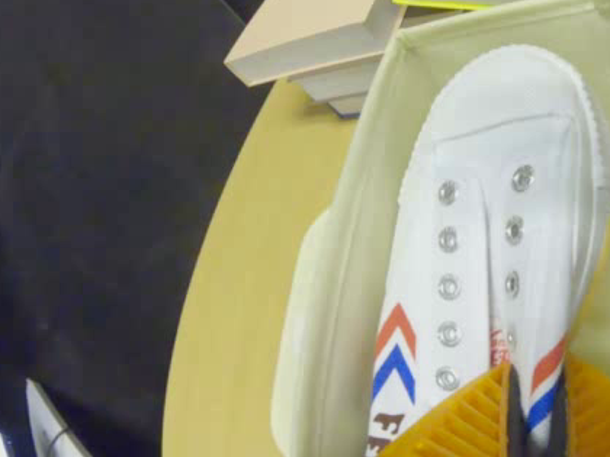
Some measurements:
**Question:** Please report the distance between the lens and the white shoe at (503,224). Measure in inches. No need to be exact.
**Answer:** 5in

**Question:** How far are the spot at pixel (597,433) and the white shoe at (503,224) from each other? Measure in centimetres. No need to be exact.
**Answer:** 8cm

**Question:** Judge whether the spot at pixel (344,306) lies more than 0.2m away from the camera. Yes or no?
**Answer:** no

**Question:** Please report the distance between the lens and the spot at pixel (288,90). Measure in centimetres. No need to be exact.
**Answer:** 59cm

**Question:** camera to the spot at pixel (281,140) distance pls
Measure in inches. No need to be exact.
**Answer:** 21in

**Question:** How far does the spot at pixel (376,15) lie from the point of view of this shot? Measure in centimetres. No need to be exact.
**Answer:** 31cm

